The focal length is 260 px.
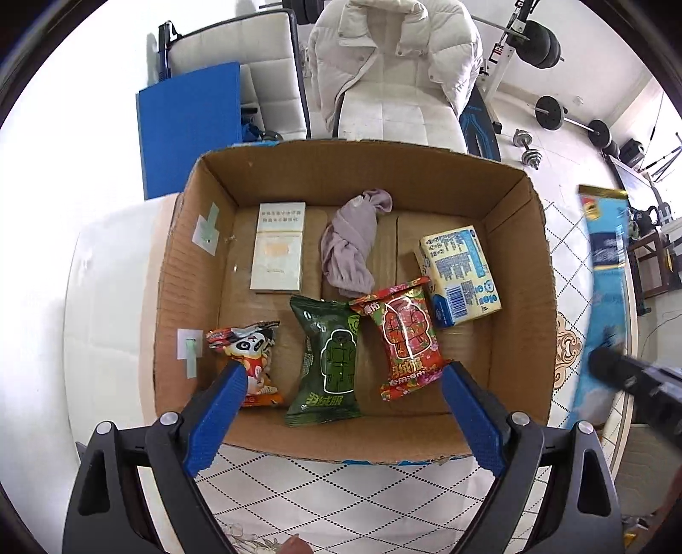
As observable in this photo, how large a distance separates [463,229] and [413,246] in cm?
6.4

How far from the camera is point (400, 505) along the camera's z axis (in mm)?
237

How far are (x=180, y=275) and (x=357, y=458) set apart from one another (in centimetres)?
21.5

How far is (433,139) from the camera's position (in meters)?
0.693

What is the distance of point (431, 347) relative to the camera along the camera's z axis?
0.792 ft

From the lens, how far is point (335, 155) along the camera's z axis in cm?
21.9

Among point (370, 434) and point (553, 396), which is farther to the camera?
point (553, 396)

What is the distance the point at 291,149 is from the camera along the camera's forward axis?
210mm

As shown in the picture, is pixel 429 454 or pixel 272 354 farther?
pixel 272 354

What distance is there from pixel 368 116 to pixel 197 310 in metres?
0.787

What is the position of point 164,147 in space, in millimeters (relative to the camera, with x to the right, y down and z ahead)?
(-473, -378, 497)

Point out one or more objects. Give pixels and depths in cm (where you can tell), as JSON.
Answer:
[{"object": "orange panda packet", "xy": [247, 353], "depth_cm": 22.5}, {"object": "blue board", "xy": [189, 128], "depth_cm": 49.3}, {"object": "pouch", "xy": [605, 272]}, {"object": "white booklet", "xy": [279, 247], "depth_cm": 27.9}, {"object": "grey cloth", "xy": [351, 243], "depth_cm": 25.7}, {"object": "red packet", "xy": [405, 336], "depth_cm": 24.8}]

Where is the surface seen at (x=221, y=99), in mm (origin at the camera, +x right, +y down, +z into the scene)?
(-306, -481, 476)

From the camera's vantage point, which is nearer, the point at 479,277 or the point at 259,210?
the point at 479,277

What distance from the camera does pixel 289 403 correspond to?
10.22 inches

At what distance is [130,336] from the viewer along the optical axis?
285 mm

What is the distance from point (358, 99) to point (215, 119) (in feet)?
1.641

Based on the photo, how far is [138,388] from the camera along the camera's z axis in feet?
0.884
